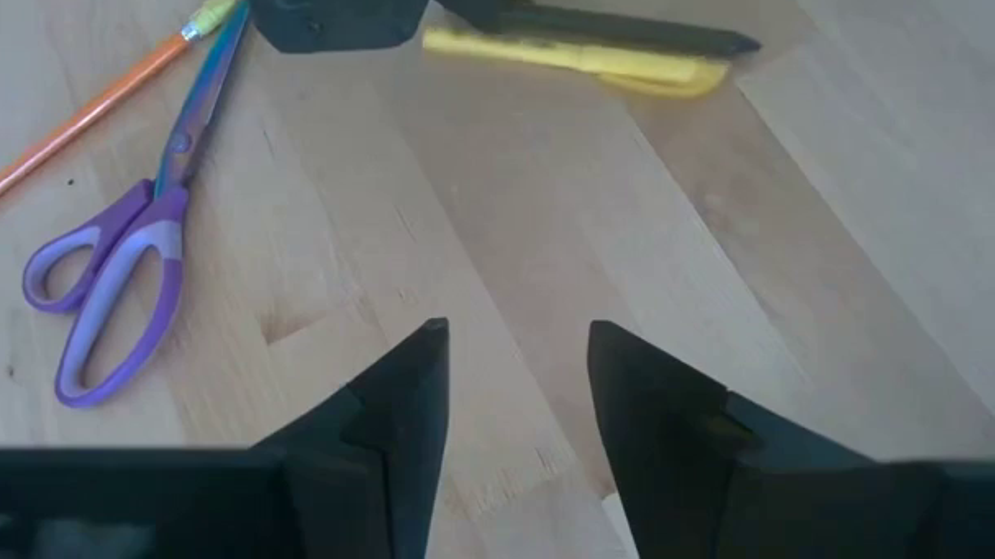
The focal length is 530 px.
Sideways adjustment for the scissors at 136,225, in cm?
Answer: From here, 15.9 cm to the left.
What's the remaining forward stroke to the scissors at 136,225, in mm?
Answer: Around 130 mm forward.
